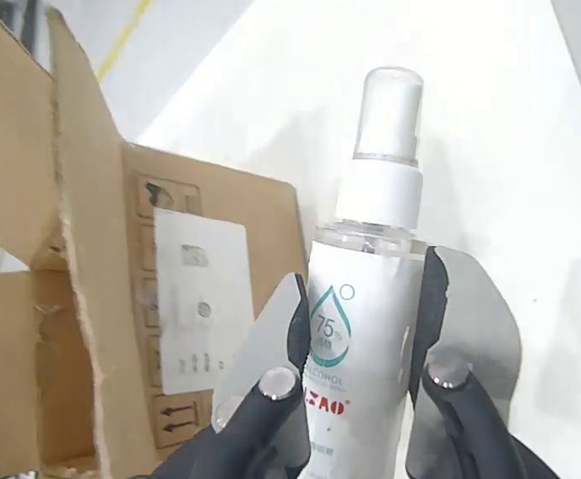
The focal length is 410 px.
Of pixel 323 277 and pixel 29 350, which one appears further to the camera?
pixel 29 350

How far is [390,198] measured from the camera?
11.0 cm

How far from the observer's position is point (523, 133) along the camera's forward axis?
0.243m

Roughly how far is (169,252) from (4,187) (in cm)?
24.1

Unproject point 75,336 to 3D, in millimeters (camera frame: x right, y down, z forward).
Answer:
(-280, 128, 568)

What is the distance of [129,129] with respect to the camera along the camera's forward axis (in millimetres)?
2521

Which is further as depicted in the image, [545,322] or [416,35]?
[416,35]

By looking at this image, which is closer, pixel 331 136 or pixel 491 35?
pixel 491 35

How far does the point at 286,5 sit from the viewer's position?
1.477 feet

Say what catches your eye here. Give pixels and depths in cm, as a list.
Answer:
- spray bottle [384,189]: 11.0 cm

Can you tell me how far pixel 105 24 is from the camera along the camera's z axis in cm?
301.0

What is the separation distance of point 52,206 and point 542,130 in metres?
0.425

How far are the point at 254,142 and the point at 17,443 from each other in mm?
442

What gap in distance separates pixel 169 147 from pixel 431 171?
44.3cm

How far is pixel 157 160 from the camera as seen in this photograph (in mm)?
317

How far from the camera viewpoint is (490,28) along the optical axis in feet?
0.883

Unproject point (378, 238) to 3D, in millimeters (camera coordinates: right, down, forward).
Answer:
(23, 0, 110)

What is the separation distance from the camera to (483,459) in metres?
0.062
